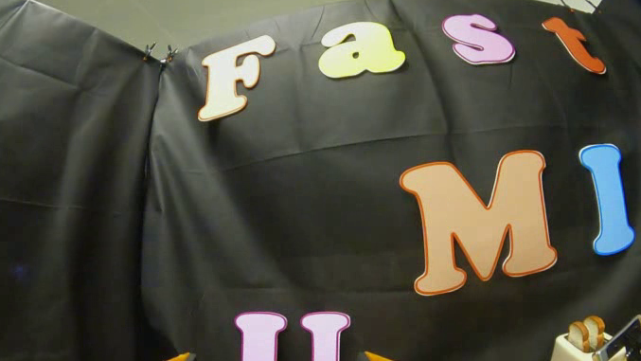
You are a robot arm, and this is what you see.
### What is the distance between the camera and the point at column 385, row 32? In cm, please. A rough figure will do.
approximately 82 centimeters

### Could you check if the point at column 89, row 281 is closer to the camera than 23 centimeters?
no

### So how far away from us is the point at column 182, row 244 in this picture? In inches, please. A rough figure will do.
approximately 28 inches

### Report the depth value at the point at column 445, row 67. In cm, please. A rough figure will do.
approximately 74 centimeters

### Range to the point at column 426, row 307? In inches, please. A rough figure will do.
approximately 23 inches

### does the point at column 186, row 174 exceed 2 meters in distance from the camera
no

